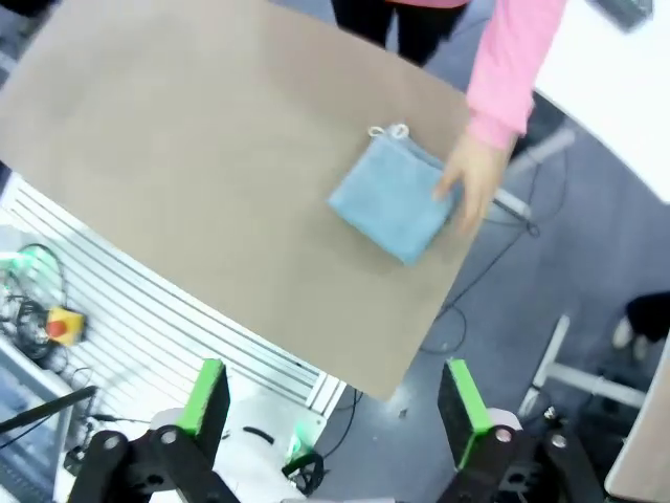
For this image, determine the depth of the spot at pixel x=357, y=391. about 1.53 m
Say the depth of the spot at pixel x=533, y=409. about 1.53 m
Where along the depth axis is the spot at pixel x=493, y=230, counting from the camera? about 1.59 m
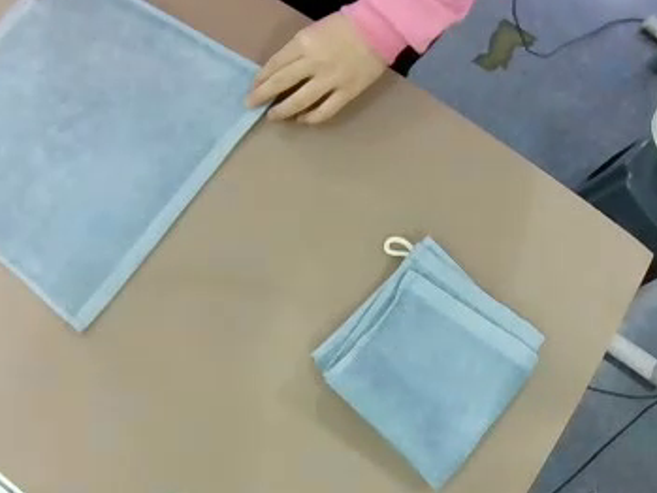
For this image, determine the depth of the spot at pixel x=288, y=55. about 0.68 m
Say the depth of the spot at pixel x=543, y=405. about 0.66 m
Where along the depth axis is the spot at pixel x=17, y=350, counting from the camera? about 0.64 m
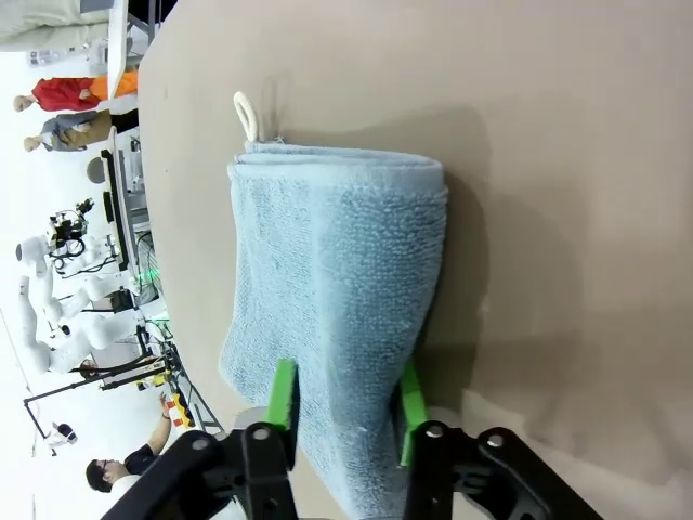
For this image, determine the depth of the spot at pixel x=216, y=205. about 0.32 m
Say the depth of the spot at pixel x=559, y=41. about 0.08 m
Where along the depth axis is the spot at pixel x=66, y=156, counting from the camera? about 3.25 m
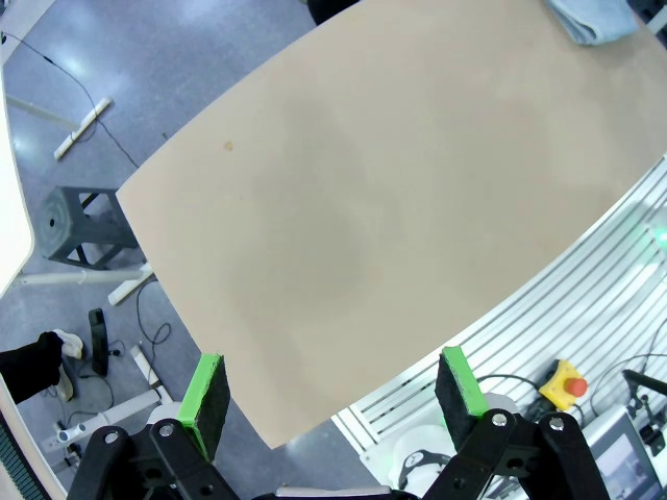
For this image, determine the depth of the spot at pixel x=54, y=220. about 1.30 m
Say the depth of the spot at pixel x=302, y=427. about 0.61 m
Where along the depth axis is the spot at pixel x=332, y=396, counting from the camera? about 0.61 m
